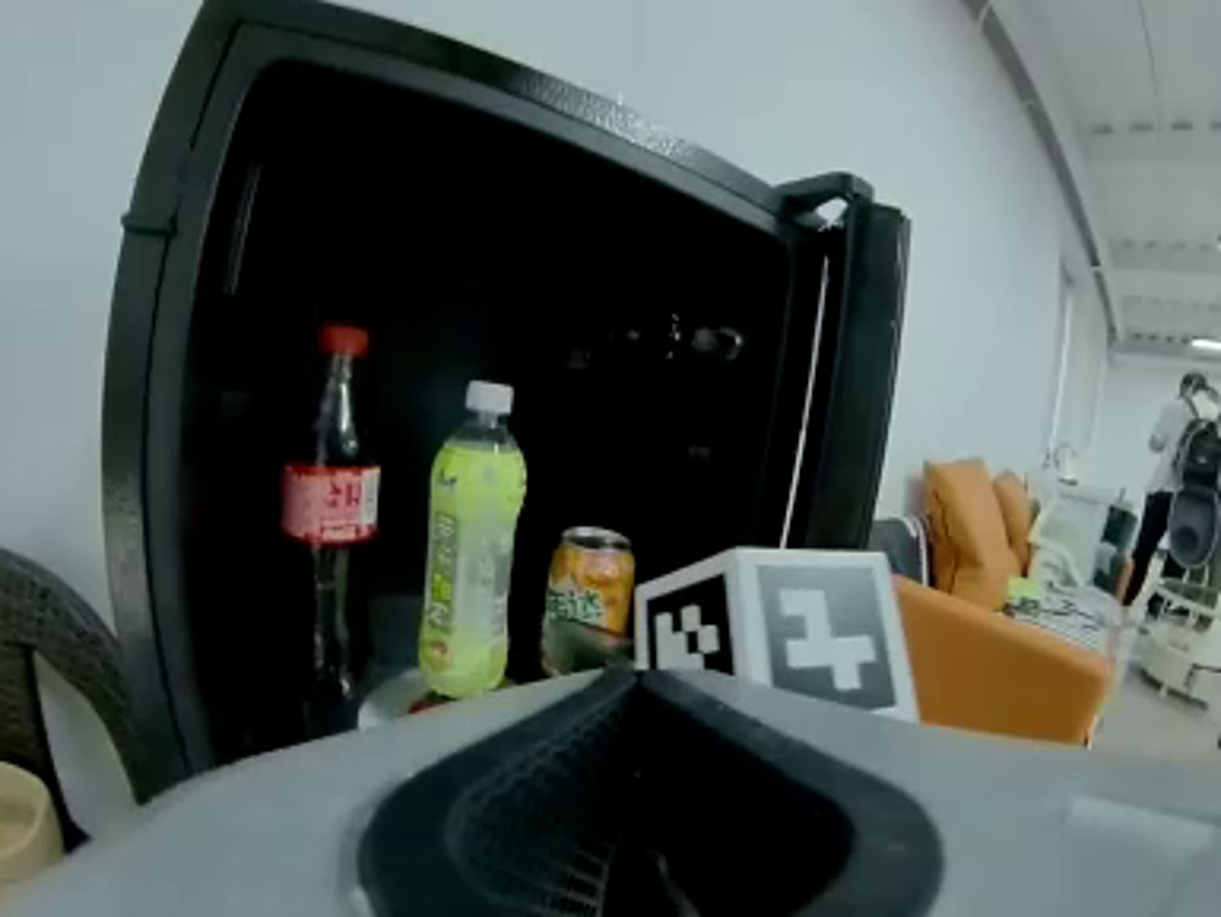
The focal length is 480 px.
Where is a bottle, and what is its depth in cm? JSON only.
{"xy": [483, 474], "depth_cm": 29.9}
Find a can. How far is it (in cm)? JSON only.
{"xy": [588, 601], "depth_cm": 33.7}
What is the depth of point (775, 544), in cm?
32.8
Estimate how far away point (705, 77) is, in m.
0.701
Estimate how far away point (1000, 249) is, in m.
1.619
